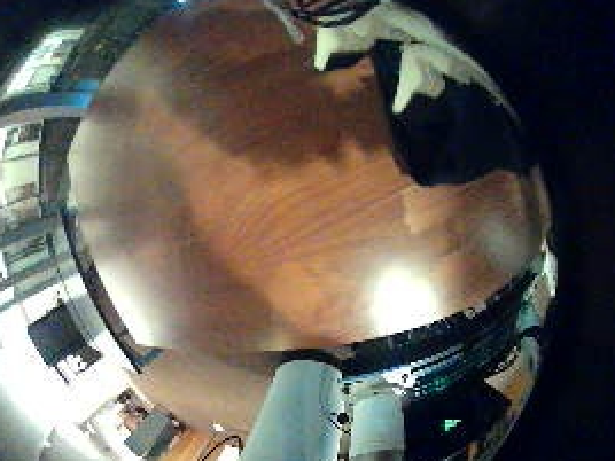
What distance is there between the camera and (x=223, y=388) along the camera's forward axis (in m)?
1.21

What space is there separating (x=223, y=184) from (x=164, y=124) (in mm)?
118

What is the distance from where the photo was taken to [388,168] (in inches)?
5.51

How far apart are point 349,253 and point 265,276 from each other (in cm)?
8.3

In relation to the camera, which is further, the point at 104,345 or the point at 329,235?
the point at 104,345

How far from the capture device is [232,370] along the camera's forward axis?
44.19 inches

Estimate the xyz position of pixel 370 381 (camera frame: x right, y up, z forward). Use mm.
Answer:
(127, -237, 221)

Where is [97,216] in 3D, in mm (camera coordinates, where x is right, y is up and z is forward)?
(-389, 56, 172)

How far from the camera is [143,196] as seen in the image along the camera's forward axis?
15.8 cm

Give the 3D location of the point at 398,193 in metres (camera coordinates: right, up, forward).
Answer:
(0.076, 0.032, 0.142)

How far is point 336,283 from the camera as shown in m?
0.16

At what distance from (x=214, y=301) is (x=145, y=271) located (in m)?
0.14

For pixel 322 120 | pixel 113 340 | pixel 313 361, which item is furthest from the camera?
pixel 313 361

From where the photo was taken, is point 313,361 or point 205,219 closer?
point 205,219

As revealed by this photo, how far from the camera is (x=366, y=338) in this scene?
162 mm

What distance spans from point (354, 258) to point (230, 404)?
2527 millimetres

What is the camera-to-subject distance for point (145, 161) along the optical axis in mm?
151

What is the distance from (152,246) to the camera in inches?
6.66

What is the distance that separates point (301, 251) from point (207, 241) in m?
0.10

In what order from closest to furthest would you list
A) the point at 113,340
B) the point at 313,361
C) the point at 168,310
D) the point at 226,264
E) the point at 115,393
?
the point at 226,264 → the point at 168,310 → the point at 113,340 → the point at 313,361 → the point at 115,393

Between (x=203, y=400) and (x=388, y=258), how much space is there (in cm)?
299.4

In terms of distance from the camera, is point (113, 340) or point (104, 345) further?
point (104, 345)

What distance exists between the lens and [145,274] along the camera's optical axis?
17.8 centimetres
